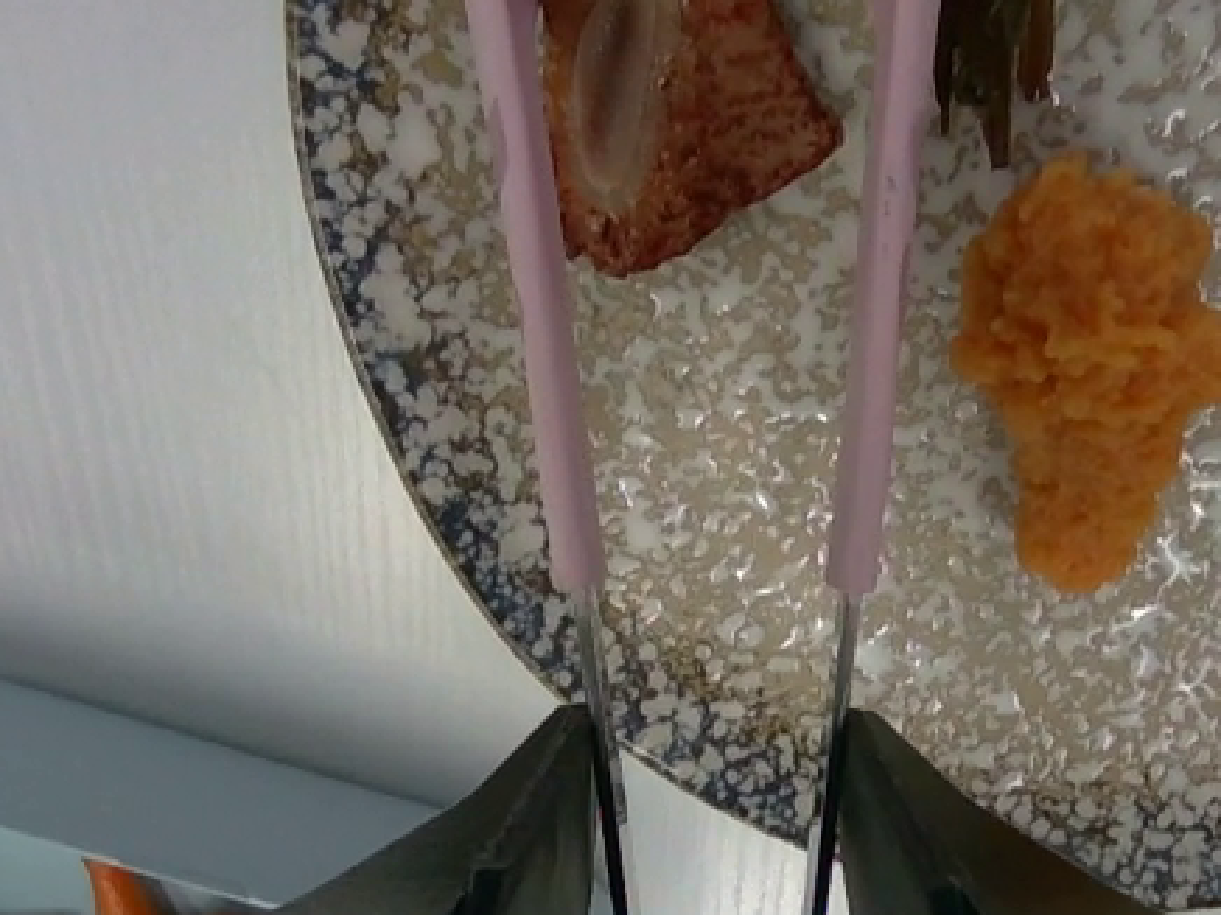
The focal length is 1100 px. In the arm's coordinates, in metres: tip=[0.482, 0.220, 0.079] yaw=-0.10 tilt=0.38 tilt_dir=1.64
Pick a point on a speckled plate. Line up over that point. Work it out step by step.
Speckled plate: at (746, 460)
Where the gripper would land: (739, 534)
Error right in the picture ≈ 0.002 m
Error up in the picture ≈ 0.014 m
Picture right, in the arm's axes = (cos(yaw), sin(yaw)) = (cos(-0.10), sin(-0.10)) = (0.995, -0.100)
Picture up, in the arm's axes = (-sin(yaw), cos(yaw)) = (0.100, 0.995)
Move = error right × picture right + error up × picture up = 0.002 × (0.995, -0.100) + 0.014 × (0.100, 0.995) = (0.003, 0.014) m
Goal = tip + move = (0.482, 0.220) + (0.003, 0.014) = (0.485, 0.234) m
Distance to move = √(0.003² + 0.014²) = 0.014 m
Lined up before moving (within 0.02 m)? 0.014 < 0.02, so yes
